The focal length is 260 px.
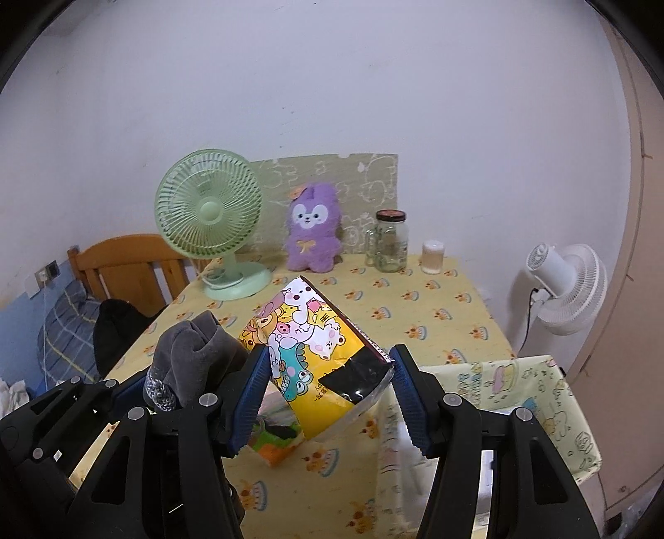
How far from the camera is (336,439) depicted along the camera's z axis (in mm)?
254

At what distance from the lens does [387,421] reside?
17.7 cm

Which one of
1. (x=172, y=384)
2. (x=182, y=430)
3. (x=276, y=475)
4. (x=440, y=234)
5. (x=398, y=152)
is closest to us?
(x=182, y=430)

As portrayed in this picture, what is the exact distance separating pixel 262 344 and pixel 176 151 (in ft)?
2.587

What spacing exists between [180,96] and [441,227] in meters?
0.877

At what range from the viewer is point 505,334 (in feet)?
2.654

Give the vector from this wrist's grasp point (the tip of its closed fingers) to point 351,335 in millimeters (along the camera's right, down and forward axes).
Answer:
(8, -14, -17)

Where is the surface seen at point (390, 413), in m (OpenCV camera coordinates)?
(0.048, 0.101, 0.180)

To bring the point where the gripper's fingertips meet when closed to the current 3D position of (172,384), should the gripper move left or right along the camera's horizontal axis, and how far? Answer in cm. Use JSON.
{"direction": "left", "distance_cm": 7.0}

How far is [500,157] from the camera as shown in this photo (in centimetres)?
53.4

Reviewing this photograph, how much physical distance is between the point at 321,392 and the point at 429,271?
0.563 metres

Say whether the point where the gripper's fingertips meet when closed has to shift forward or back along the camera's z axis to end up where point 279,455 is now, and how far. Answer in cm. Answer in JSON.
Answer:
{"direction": "forward", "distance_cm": 9.1}

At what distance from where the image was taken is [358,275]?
599mm

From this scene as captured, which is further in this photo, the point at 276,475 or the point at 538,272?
the point at 538,272

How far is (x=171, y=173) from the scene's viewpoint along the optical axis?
1.162ft

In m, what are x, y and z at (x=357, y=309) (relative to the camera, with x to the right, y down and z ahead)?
(0.052, 0.046, 0.480)

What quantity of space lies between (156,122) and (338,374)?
35.62 inches

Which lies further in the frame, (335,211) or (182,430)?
(335,211)

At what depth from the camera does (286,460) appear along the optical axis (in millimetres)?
230

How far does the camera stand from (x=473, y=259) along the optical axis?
27.22 inches

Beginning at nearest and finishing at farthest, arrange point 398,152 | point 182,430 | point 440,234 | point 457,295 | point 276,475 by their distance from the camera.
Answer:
point 182,430 → point 276,475 → point 457,295 → point 398,152 → point 440,234

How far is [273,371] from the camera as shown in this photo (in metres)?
0.107

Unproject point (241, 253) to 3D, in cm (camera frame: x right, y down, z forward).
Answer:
(-27.1, -10.0, 75.0)

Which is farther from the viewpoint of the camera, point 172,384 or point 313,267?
point 313,267

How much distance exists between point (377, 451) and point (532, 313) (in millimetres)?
658

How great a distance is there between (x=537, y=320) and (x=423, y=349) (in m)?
0.548

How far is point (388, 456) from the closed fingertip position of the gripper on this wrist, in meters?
0.095
